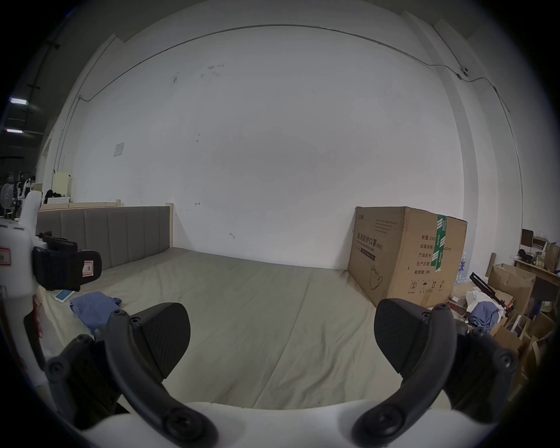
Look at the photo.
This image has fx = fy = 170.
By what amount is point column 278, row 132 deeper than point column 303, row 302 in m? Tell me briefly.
Roughly 0.461 m.

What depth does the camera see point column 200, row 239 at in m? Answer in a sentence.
The depth is 1.279 m.

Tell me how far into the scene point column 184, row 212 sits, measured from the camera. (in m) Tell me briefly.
1.270 m.

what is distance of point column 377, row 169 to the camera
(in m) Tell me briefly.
Roughly 1.131 m.

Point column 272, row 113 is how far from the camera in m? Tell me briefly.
Estimated at 1.150 m.

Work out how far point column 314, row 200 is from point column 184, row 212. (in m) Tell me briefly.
Somewhere around 1.077 m.

